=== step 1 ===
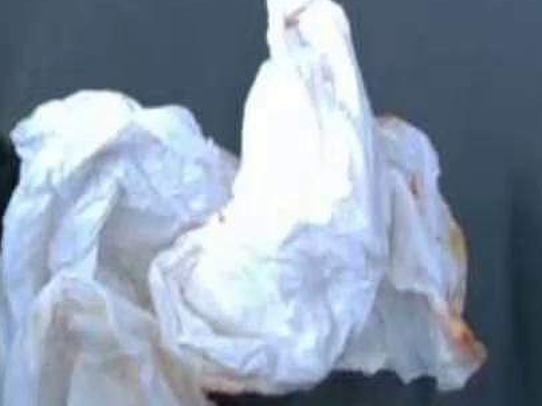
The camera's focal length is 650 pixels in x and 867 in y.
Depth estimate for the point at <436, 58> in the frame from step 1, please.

I'd estimate 13.6 cm.

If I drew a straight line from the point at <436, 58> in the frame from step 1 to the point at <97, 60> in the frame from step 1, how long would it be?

Close to 6.9 cm.

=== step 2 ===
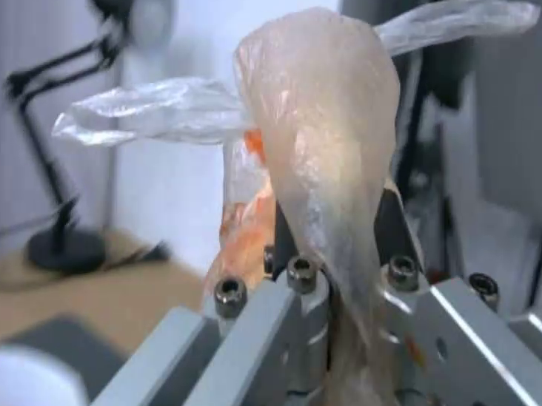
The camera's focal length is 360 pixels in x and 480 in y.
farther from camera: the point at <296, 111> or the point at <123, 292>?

The point at <123, 292> is more distant.

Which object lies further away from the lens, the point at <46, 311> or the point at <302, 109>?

The point at <46, 311> is further.

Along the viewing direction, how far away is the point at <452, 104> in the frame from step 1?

That's 13.1 cm.

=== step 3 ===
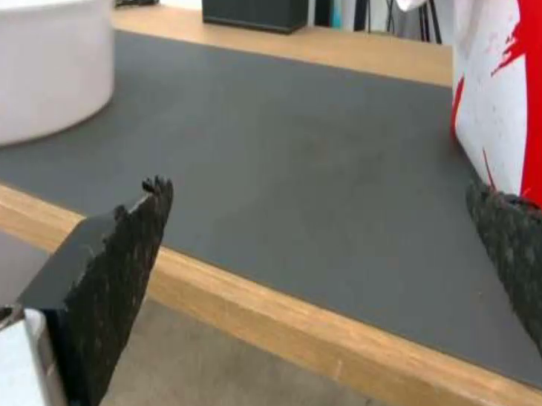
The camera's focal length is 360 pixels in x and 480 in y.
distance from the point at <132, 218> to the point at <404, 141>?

I'd say 32.2 cm.

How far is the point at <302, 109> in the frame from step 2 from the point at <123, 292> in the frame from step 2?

Approximately 58.0 cm.

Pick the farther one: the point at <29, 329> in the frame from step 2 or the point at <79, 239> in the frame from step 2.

the point at <79, 239> in the frame from step 2

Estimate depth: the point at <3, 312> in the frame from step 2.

It's 52.2 cm away.

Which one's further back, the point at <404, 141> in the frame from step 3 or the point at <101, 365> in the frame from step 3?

The point at <404, 141> in the frame from step 3, it's more distant.

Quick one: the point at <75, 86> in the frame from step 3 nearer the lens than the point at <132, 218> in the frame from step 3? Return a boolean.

false

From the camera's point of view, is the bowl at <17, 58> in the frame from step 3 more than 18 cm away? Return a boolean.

true

